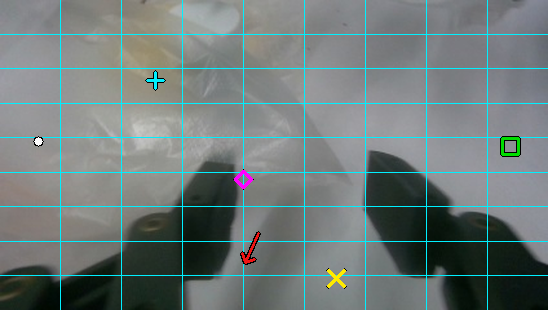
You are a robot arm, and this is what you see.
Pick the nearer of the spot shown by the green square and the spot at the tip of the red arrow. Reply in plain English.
The spot at the tip of the red arrow is nearer.
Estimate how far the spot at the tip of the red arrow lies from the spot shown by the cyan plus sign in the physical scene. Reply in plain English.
Best guess: 13.7 centimetres.
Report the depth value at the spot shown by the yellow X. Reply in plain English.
It's roughly 12.6 centimetres from the lens.
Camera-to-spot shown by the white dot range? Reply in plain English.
It's 16.4 centimetres away.
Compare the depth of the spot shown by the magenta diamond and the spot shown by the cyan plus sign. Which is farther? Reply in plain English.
the spot shown by the cyan plus sign
